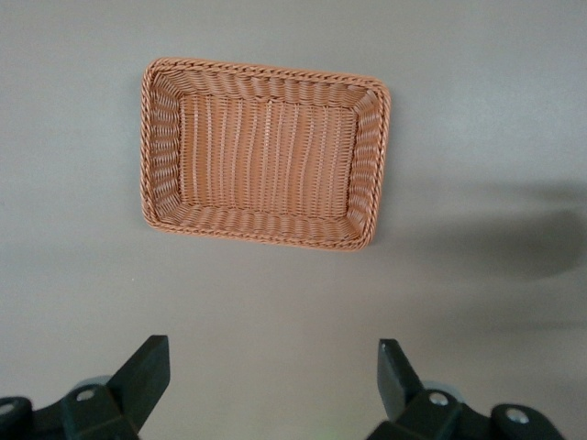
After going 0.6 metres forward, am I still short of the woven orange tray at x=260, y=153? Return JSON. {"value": false}
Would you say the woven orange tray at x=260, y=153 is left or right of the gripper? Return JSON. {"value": "left"}
